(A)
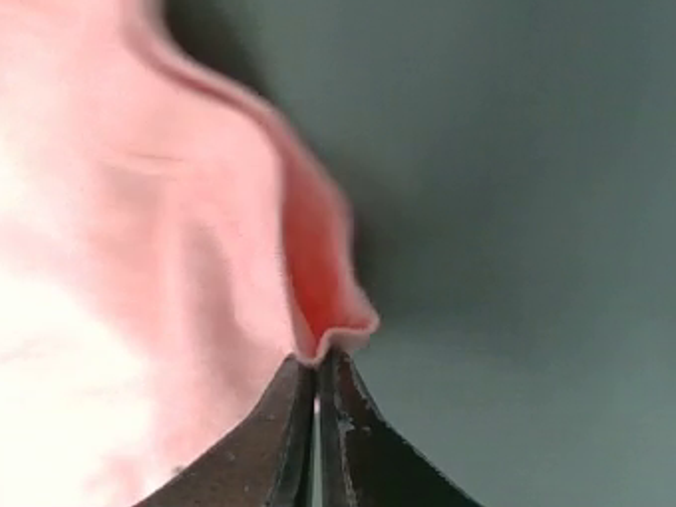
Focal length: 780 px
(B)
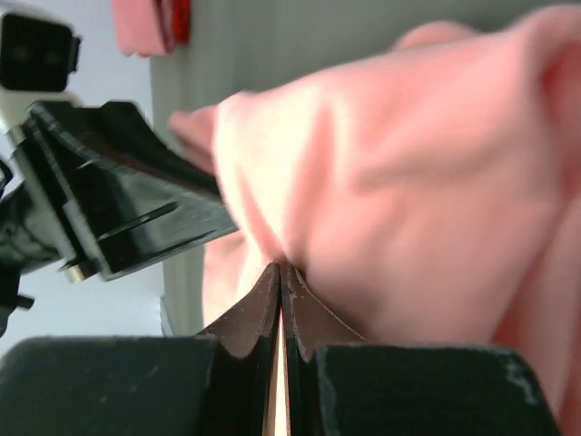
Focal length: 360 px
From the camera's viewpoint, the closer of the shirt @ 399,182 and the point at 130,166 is the shirt @ 399,182.
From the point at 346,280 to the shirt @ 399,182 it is 1.7 inches.
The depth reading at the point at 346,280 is 5.4 inches.
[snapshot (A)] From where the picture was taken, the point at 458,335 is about 6.1 inches away.
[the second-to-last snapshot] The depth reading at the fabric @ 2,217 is 6.4 inches.
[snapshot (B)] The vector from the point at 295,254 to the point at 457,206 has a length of 2.7 inches.
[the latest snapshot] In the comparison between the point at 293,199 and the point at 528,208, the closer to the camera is the point at 528,208.
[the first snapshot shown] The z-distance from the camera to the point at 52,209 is 6.3 inches.
